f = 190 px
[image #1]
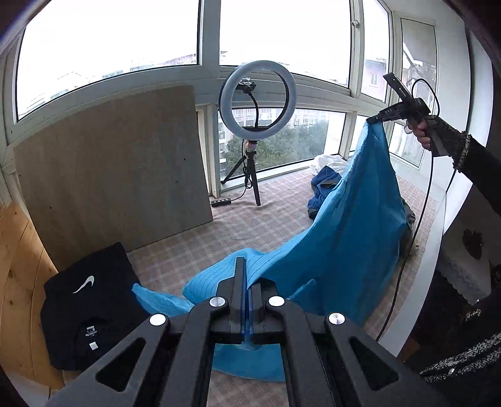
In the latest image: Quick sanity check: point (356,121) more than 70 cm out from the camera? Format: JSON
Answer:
{"answer": true}
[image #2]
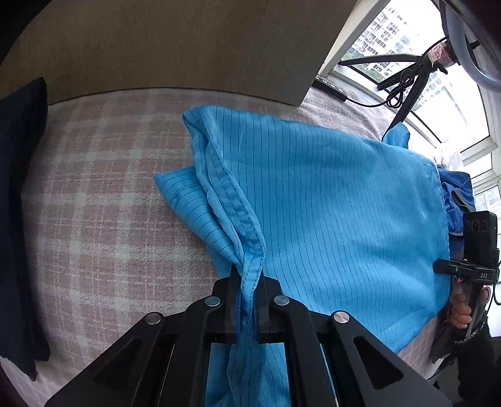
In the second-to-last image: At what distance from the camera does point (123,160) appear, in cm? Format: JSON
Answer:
{"answer_cm": 39.3}
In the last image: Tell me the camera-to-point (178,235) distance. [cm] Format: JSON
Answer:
{"answer_cm": 13.6}
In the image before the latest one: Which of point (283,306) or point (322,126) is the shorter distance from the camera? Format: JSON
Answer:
{"answer": "point (283,306)"}
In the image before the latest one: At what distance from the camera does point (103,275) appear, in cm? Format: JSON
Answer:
{"answer_cm": 32.9}
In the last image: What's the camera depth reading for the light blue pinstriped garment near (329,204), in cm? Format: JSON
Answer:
{"answer_cm": 15.1}
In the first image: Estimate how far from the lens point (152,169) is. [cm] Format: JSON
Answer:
{"answer_cm": 44.5}
